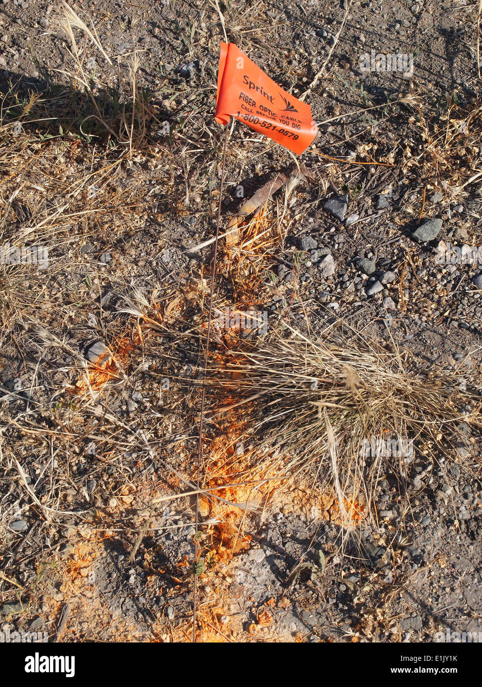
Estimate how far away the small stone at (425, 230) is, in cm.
250.2
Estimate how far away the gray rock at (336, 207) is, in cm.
260.2
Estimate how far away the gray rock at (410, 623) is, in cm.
183.6
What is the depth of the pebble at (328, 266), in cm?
247.9
